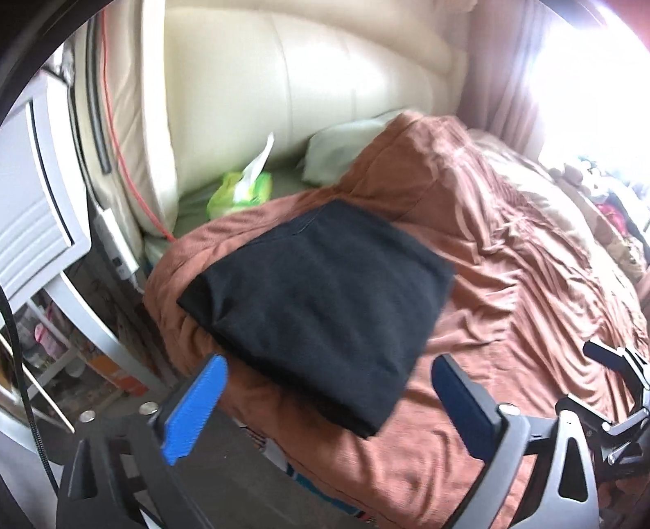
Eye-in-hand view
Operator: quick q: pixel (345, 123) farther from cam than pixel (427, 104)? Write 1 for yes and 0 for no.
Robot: 0
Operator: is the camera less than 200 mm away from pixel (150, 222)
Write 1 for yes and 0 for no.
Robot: 0
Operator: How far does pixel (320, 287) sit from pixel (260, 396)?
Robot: approx 133 mm
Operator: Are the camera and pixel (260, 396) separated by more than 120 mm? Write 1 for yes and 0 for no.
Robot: 1
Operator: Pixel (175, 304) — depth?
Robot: Roughly 262 mm from the viewpoint.
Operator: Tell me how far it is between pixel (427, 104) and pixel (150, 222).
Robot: Looks like 1111 mm.
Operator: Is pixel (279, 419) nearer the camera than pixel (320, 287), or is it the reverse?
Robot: Pixel (279, 419), I think.
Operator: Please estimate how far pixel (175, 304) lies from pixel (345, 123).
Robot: I'd say 531 mm.
